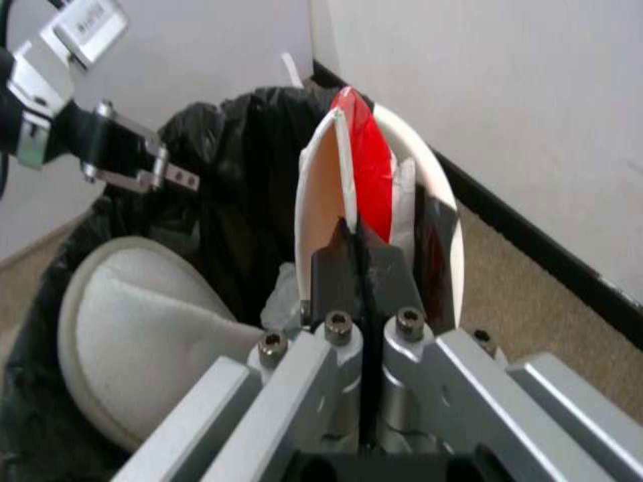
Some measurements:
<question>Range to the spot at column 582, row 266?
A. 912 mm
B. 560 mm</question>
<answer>B</answer>
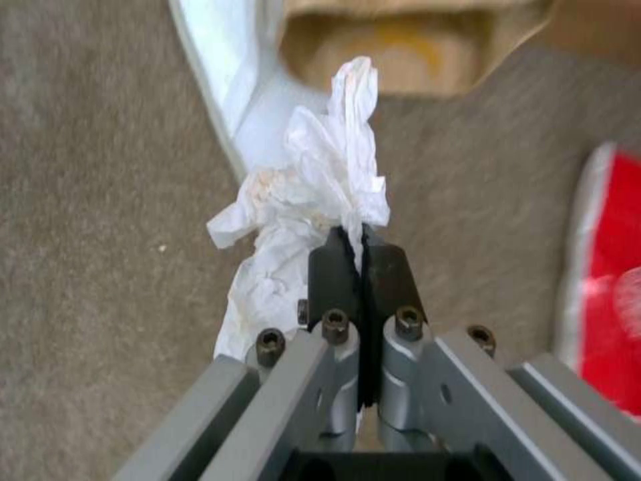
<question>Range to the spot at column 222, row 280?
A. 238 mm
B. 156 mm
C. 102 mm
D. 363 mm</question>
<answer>A</answer>
